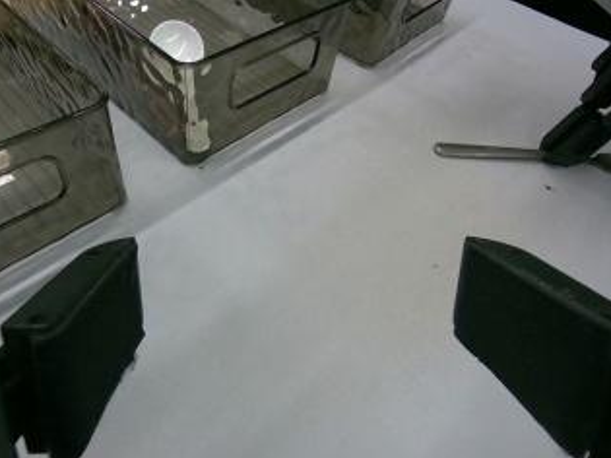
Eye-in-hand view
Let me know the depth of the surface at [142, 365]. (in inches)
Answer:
7.7
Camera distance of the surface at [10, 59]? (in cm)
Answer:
28.3
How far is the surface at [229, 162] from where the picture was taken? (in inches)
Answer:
11.3
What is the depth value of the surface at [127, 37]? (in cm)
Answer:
24.1
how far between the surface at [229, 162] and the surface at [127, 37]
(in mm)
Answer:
98
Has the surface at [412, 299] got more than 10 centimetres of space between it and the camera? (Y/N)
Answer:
Y
